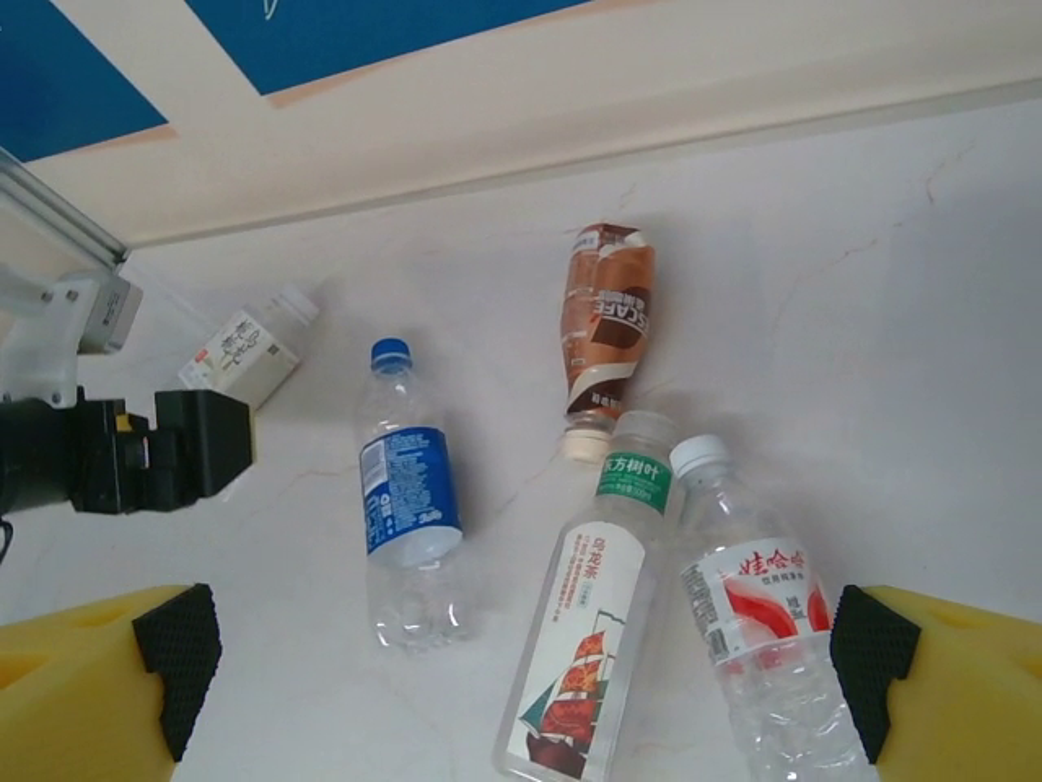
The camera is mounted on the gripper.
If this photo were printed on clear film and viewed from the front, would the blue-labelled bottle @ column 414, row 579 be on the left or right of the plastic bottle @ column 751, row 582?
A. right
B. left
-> B.
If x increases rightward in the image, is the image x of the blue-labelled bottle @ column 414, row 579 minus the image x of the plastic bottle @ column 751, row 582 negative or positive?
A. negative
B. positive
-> A.
